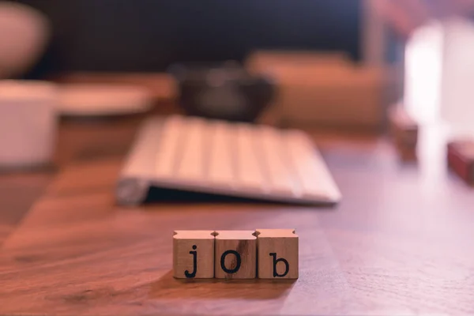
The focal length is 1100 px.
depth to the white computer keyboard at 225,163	67.4 centimetres
